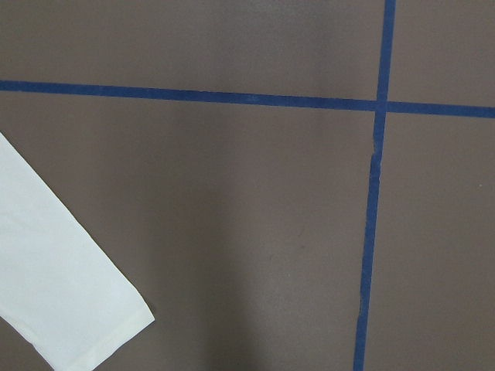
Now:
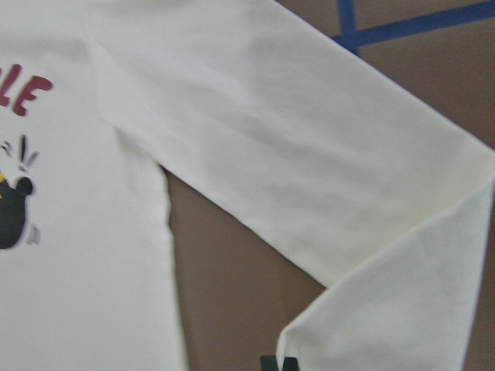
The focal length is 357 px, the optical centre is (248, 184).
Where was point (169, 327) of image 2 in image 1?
out of view
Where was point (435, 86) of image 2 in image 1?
[10, 125]
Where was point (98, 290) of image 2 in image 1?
out of view
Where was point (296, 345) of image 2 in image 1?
out of view
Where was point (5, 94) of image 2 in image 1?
out of view
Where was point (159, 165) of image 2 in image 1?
out of view
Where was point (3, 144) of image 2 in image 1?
out of view
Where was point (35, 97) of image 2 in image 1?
out of view
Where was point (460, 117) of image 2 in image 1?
[21, 147]
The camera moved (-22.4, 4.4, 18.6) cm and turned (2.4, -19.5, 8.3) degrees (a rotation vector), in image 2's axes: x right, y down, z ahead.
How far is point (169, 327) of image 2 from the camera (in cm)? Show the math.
Same point in image 1: out of view, so can't triangulate
Estimated depth ≈ 30.1 cm
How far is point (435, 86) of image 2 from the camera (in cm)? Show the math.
Same point in image 1: (10, 125)
Lens distortion: small
With the camera's turn undone = (10, 125) rotated by (-2.4, 19.5, -8.3) degrees = (154, 169)
Disparity in x = 154 − 435 = -281 px
Pixels from centre = 154 − 248 = -94 px
Depth = (focal length × move right − pixels from centre × move ahead) / disparity = (357 × (-22.4) − (-94) × 18.6) / (-281) = (-7996.8 − (-1748.4)) / (-281) = -6248.4 / (-281) = 22.2 cm
